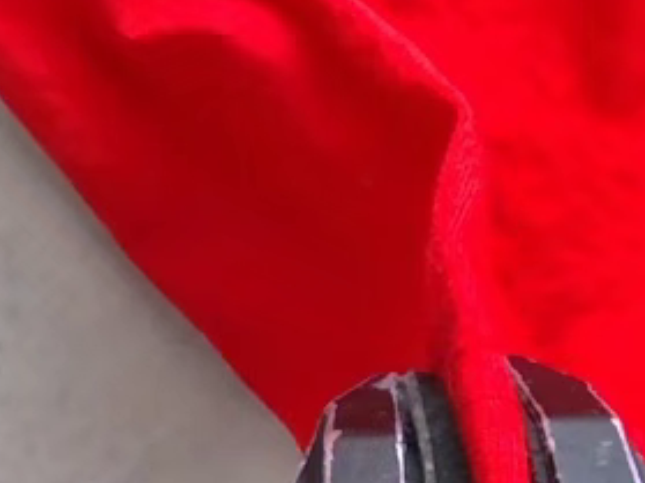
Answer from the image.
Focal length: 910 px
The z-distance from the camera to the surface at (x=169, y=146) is 14 centimetres.
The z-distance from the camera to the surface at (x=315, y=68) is 13 centimetres.
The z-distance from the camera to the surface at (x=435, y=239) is 11 centimetres.
